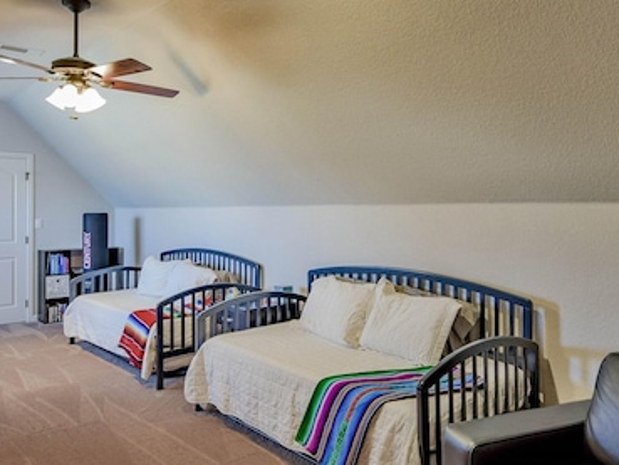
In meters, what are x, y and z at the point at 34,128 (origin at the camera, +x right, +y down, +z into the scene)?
(-3.20, -1.23, 6.76)

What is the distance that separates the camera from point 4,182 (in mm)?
6637

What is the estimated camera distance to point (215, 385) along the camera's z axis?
364cm

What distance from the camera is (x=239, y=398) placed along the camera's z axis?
3.42 metres

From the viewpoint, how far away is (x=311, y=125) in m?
3.63

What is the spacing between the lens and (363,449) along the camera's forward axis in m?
2.59

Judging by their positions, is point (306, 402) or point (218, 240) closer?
point (306, 402)

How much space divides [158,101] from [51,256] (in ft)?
10.5

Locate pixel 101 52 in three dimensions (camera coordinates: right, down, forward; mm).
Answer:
(-1592, -1389, 4389)

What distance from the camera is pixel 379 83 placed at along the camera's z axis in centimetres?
294

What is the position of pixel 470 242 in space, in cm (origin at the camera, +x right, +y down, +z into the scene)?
(101, 6, 344)

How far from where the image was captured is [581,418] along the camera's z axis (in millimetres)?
2149

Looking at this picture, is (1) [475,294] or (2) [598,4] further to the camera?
(1) [475,294]

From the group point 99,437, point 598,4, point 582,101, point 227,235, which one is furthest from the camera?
point 227,235

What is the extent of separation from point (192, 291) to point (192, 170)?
1322 millimetres

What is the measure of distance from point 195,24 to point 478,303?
239 centimetres

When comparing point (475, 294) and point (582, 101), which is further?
point (475, 294)

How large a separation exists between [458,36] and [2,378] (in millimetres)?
4324

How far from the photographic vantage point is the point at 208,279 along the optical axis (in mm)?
5120

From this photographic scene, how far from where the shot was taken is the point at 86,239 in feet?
21.2

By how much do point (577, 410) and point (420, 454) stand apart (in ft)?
2.19

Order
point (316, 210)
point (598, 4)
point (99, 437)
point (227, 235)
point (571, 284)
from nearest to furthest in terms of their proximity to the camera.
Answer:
point (598, 4) → point (571, 284) → point (99, 437) → point (316, 210) → point (227, 235)

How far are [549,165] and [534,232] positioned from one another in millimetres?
481
